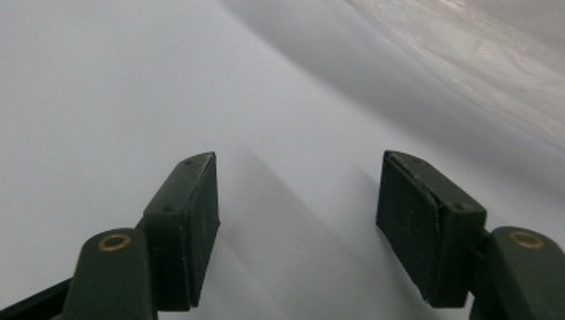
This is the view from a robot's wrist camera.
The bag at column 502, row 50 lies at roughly 13.2 cm from the camera.
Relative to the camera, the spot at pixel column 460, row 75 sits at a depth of 12.9 cm.
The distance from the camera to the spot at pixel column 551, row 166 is 11.0 cm.
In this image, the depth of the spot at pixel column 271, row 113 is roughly 13.0 cm.
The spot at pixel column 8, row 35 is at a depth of 17.1 cm.
